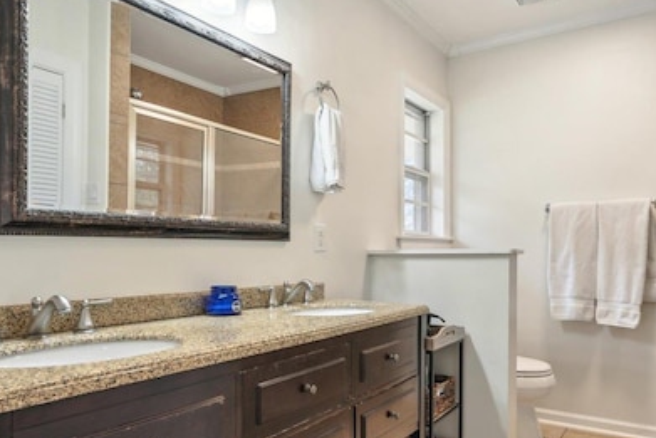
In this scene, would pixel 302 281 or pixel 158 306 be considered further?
pixel 302 281

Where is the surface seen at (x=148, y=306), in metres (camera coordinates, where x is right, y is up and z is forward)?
(-0.54, -0.27, 1.58)

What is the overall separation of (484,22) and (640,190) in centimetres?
139

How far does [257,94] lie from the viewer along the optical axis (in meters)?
2.02

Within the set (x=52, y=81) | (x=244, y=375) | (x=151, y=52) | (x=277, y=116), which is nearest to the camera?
(x=244, y=375)

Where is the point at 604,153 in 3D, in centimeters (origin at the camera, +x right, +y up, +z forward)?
(165, 39, 282)

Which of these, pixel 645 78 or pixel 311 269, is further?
pixel 645 78

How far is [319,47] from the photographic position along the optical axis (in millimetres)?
2362

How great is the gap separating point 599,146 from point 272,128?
2.00 meters

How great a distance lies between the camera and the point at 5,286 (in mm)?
1323

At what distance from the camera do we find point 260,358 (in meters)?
1.19

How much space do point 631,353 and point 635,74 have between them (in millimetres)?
1622

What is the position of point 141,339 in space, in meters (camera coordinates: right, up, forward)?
(-0.48, -0.32, 1.37)

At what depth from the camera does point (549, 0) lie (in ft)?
9.14

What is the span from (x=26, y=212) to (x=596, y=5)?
2975 mm

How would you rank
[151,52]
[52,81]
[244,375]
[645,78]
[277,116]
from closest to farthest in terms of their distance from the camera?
[244,375]
[52,81]
[151,52]
[277,116]
[645,78]

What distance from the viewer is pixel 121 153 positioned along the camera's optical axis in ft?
5.17

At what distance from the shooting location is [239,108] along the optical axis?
1.95 m

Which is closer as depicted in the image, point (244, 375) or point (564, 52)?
point (244, 375)

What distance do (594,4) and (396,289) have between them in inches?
79.0

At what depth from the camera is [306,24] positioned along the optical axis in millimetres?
2305

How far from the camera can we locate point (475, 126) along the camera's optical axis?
3.36 meters

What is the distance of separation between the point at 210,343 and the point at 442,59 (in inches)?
113
